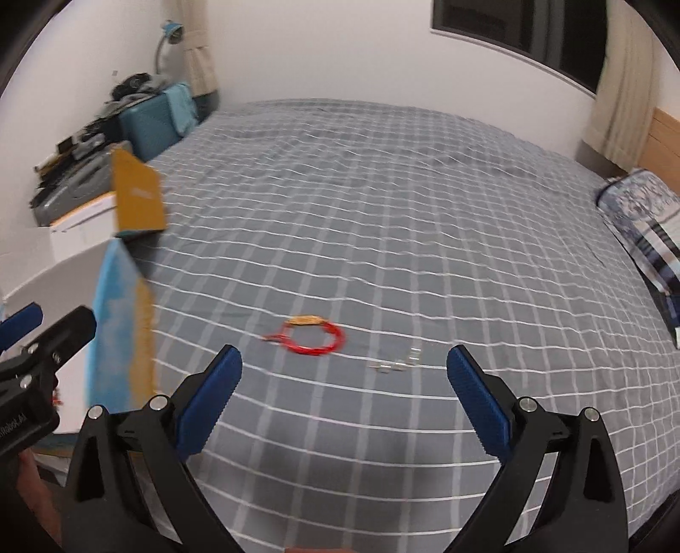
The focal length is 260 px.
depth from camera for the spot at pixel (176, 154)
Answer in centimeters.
70.4 centimeters

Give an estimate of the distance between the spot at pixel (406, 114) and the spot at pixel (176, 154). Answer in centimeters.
85.7 centimeters

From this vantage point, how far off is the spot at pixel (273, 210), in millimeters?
469 millimeters

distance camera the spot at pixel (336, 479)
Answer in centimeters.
18.7 centimeters

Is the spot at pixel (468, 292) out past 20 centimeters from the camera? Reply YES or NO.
YES

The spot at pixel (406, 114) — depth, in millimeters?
832 millimeters

